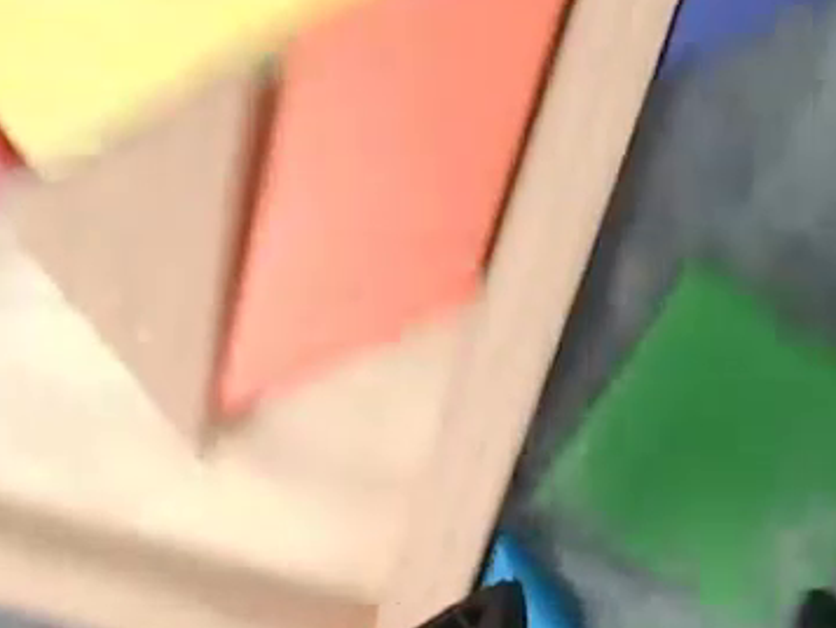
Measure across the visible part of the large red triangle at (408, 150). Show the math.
Actual size ≈ 2.7 cm
Opposite edges: (277, 109), (509, 183)
Size in pixels = √((509 − 277)² + (183 − 109)²) = 244 px
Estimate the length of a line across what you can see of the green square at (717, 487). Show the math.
Actual size ≈ 4.2 cm
Opposite edges: (659, 576), (816, 340)
Size in pixels = √((816 − 659)² + (576 − 340)²) = 283 px
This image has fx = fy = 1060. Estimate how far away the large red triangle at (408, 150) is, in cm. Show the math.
Depth = focal length × actual size ÷ size in pixels = 1060 × 2.7 ÷ 244 = 11.7 cm
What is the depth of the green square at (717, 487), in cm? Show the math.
Depth = focal length × actual size ÷ size in pixels = 1060 × 4.2 ÷ 283 = 15.7 cm
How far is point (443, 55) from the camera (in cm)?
11.7
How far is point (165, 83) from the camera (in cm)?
11.9
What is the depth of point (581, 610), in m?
0.159
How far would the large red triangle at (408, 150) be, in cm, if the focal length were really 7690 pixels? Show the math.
Depth = focal length × actual size ÷ size in pixels = 7690 × 2.7 ÷ 244 = 85.1 cm
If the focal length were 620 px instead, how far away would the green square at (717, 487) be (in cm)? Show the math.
Depth = focal length × actual size ÷ size in pixels = 620 × 4.2 ÷ 283 = 9.2 cm
